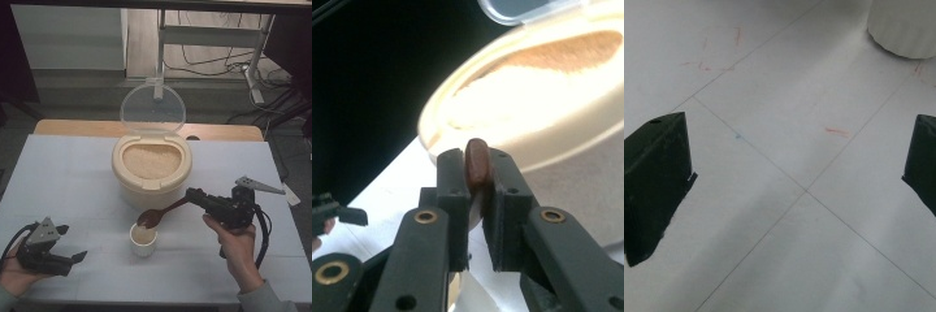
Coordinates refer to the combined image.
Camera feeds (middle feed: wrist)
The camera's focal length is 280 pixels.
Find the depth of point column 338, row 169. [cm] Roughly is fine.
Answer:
About 115 centimeters.
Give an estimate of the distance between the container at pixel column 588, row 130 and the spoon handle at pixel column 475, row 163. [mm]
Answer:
Close to 82 millimeters.
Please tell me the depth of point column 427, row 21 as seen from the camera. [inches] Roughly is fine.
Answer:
It's about 53 inches away.
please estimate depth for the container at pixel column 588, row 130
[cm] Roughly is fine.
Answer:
15 centimeters, roughly.
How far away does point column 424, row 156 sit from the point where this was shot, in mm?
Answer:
Somewhere near 538 millimeters.
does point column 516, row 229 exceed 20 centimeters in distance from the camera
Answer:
No
